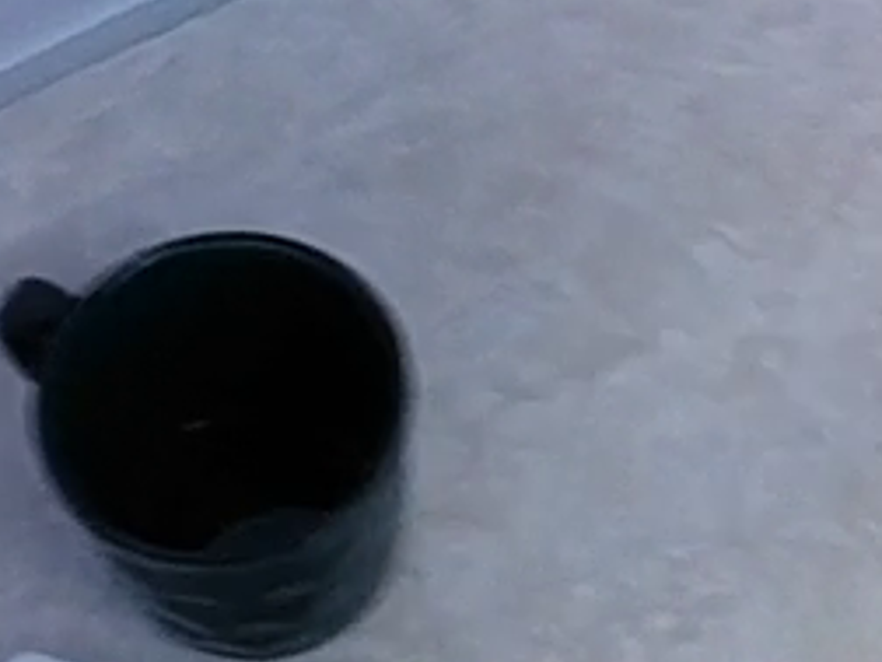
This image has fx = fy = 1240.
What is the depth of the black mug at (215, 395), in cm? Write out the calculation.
Actual size ≈ 10.9 cm
Opposite edges: (172, 240), (286, 652)
Apparent size = √((286 - 172)² + (652 - 240)²) = 427 px
Depth = focal length · actual size / apparent size = 1240 · 10.9 / 427 = 31.7 cm
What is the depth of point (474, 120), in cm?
44.3
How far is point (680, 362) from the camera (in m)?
0.39
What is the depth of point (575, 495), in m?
0.36
